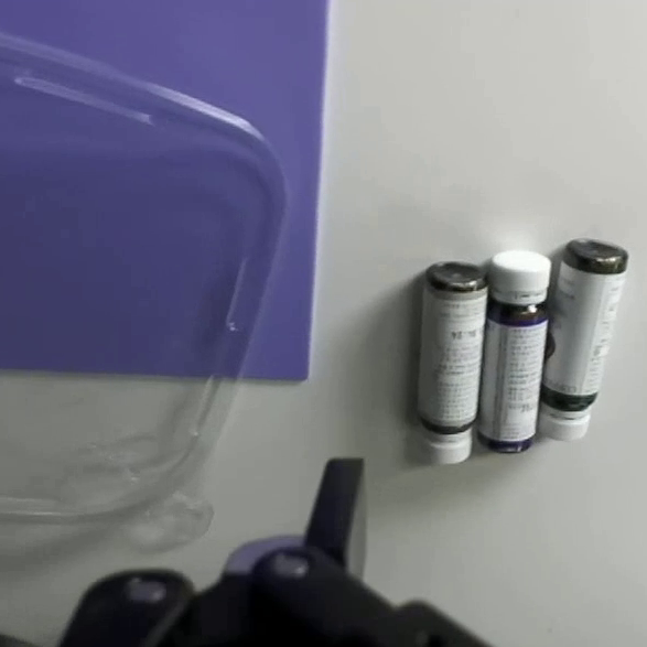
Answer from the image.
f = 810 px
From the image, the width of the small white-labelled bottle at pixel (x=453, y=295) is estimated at 0.9 in.
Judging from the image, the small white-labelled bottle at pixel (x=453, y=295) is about 3.2 in long.
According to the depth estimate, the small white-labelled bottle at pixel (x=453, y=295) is 11.4 in from the camera.
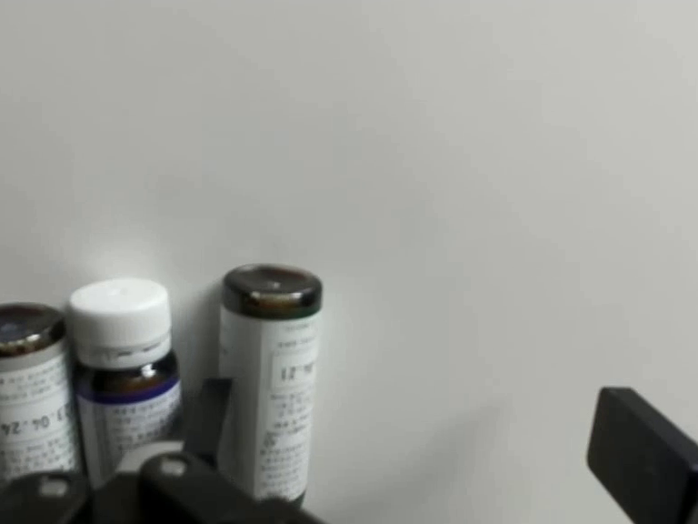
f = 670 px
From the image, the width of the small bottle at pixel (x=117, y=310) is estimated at 0.9 in.
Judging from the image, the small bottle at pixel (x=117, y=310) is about 1.5 in long.
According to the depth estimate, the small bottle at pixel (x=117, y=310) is 5.6 in from the camera.
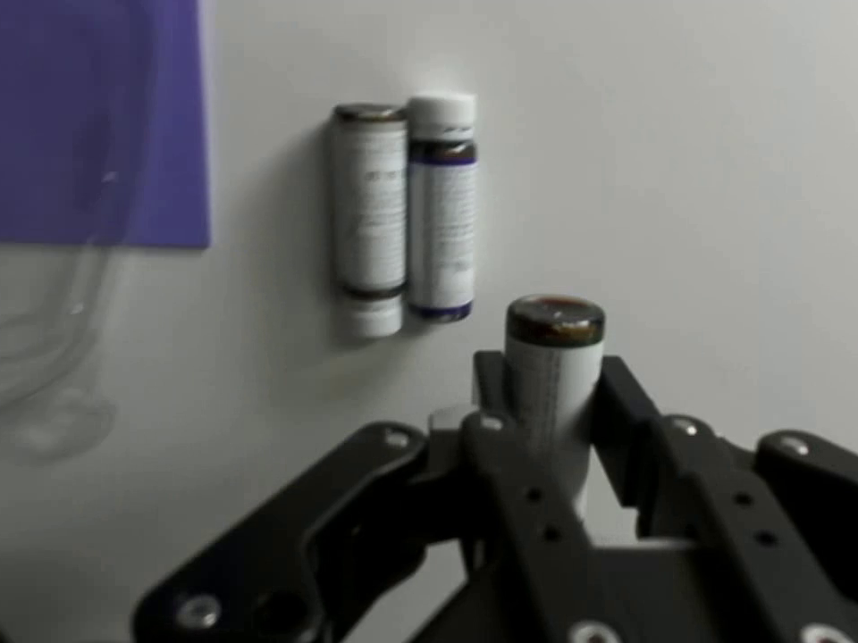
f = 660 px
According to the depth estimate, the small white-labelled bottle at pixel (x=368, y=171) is 8.2 in from the camera.
